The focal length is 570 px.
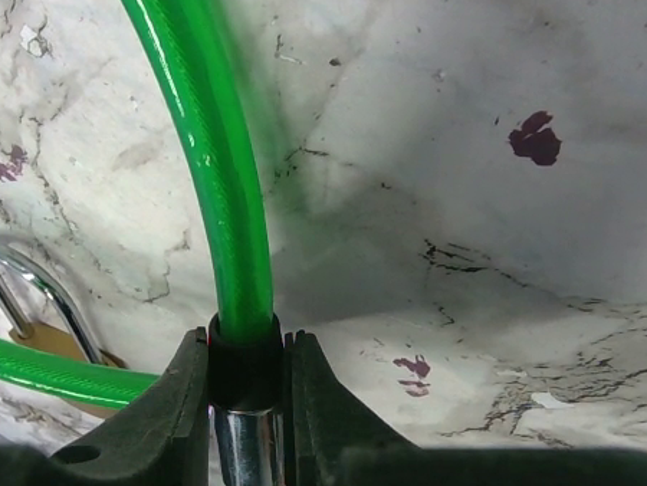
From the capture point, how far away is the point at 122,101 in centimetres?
12.4

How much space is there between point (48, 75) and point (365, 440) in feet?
0.35

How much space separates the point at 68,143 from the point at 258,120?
0.201 ft

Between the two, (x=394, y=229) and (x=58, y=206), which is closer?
(x=394, y=229)

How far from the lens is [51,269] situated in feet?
0.67

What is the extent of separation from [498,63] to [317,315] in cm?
8.7

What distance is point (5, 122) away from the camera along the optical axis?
0.15 meters

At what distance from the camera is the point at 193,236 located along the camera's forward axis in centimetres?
15.1

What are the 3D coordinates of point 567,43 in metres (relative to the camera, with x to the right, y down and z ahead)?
(0.033, -0.027, 0.081)

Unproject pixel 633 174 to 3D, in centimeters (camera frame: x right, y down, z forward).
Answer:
(4.8, -1.0, 9.1)

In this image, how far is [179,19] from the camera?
3.71 inches

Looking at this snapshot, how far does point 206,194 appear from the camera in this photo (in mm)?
111

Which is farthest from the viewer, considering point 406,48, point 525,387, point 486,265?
point 525,387

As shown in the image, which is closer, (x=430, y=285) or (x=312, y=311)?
(x=430, y=285)

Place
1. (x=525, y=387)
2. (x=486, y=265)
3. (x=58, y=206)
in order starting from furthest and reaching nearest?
1. (x=58, y=206)
2. (x=525, y=387)
3. (x=486, y=265)

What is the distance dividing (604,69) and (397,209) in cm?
4.5

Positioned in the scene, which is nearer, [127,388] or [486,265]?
[486,265]

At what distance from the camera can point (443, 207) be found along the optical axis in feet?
0.36

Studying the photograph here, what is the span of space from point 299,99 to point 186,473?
0.222 ft

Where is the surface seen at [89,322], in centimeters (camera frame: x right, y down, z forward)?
(-9.8, 3.3, 22.8)

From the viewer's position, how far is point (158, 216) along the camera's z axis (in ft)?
0.49

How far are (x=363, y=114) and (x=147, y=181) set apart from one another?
65mm

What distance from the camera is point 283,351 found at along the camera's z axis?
0.14 metres
